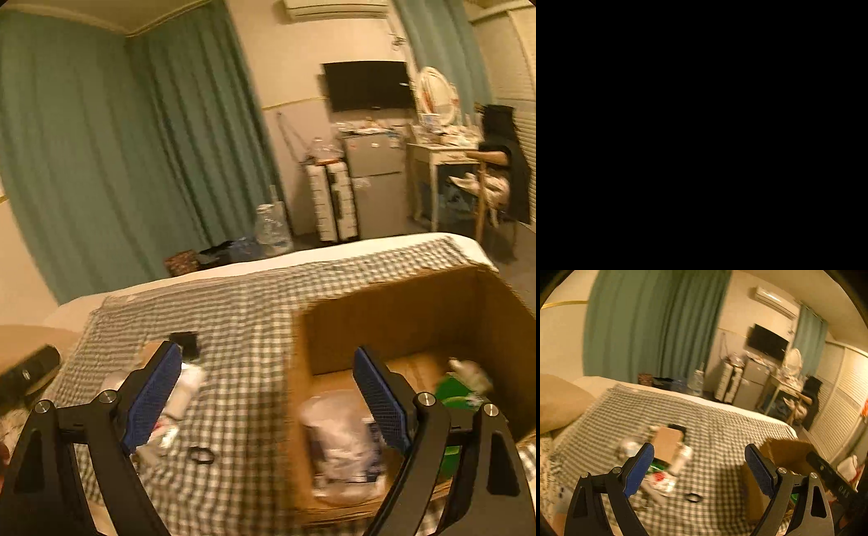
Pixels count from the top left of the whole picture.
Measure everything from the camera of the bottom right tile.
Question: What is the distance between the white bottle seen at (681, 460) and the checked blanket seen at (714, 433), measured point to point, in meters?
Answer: 0.186 meters

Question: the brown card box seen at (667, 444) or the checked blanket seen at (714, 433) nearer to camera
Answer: That would be the brown card box.

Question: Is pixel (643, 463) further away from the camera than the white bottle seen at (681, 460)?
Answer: no

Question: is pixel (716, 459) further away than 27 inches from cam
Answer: no

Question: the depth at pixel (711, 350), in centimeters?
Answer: About 191.1 centimeters.

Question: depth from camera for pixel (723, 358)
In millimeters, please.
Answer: It's 1949 millimeters away.

